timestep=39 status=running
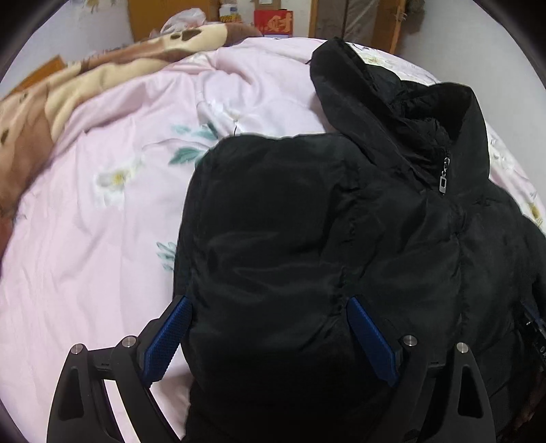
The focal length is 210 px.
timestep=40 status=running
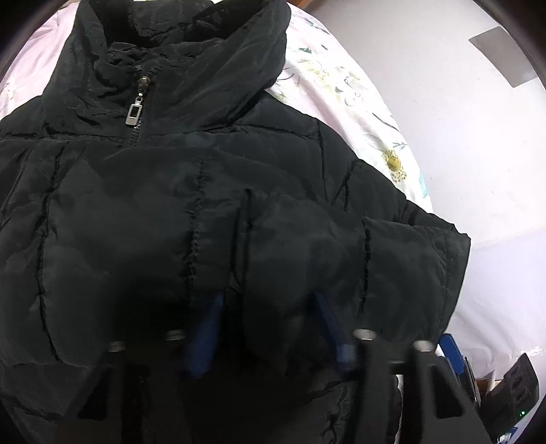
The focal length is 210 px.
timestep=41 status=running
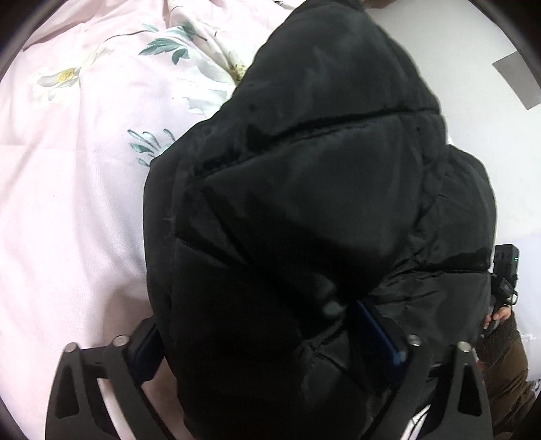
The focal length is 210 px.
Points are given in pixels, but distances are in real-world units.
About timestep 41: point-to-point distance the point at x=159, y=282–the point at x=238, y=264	36 millimetres
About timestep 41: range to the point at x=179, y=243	76 millimetres
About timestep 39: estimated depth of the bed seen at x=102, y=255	161 millimetres
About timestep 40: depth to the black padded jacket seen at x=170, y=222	106 millimetres
